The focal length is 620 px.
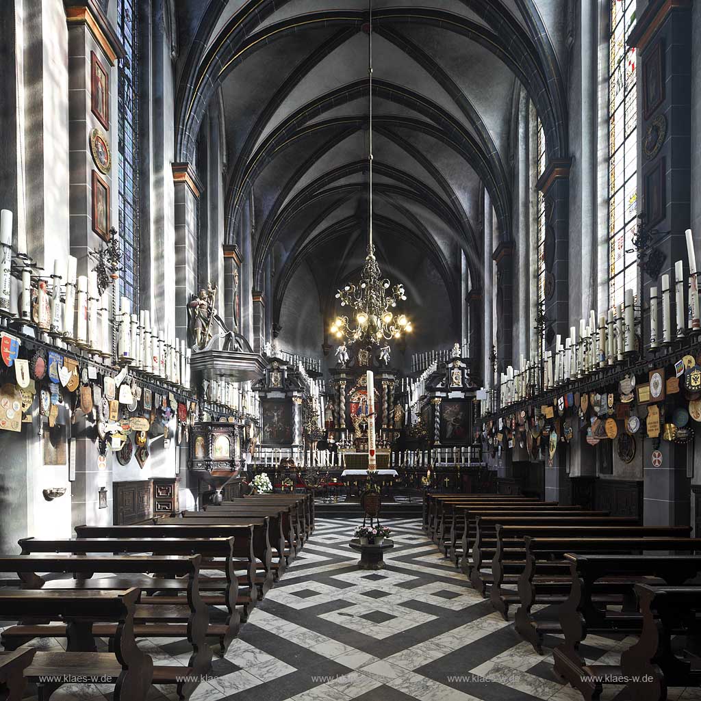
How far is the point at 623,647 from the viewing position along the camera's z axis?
5609 millimetres

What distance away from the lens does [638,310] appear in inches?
363

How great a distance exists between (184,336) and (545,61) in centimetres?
1121

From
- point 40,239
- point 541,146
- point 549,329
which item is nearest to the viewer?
point 40,239

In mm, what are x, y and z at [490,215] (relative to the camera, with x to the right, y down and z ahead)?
(5449, -5250, 24266)

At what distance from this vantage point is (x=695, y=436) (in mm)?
7602

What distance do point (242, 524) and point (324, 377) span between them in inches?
1283

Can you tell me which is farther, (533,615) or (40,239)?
(40,239)

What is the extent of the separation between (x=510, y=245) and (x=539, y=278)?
2215 mm

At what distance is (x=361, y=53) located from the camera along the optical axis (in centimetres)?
2084

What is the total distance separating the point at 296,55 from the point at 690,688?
66.3 ft

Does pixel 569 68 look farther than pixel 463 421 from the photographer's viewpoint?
No

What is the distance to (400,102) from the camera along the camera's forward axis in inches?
888

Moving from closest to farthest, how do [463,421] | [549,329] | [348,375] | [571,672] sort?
[571,672]
[549,329]
[463,421]
[348,375]

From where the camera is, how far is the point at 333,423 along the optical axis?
1289 inches

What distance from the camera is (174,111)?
16000 millimetres

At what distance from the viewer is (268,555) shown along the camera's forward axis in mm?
7828

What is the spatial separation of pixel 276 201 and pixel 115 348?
18.1 m

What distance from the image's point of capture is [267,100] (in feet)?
69.8

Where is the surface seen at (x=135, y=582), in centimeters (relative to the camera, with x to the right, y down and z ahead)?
(-199, 215, 577)

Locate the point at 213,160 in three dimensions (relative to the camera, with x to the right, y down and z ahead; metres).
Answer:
(-4.46, -6.18, 20.25)

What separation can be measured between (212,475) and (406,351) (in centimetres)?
2562

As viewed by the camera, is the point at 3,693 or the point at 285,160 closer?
the point at 3,693
